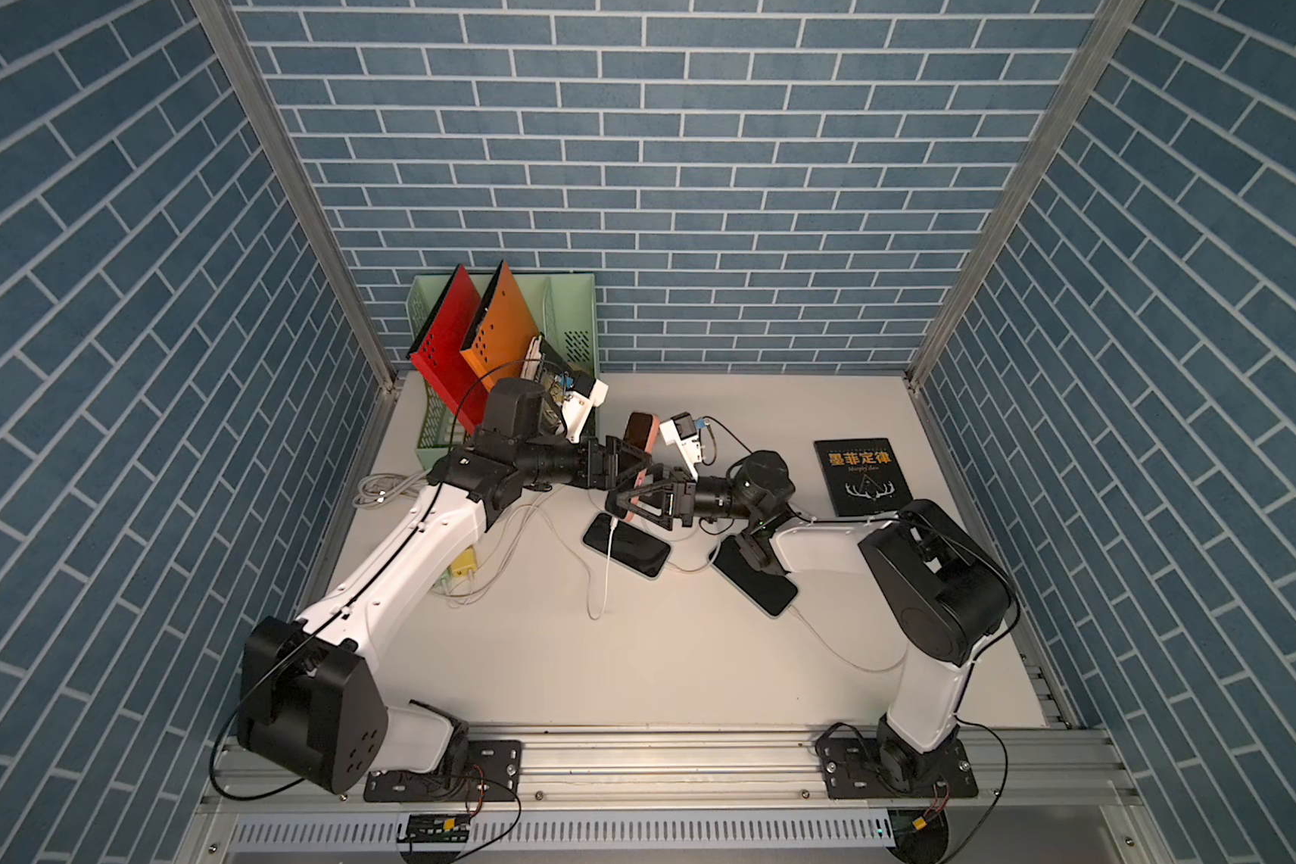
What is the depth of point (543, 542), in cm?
97.7
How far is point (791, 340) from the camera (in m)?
1.21
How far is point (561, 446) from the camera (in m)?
0.69
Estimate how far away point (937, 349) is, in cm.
120.6
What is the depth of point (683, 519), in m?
0.73
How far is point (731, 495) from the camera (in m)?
0.76
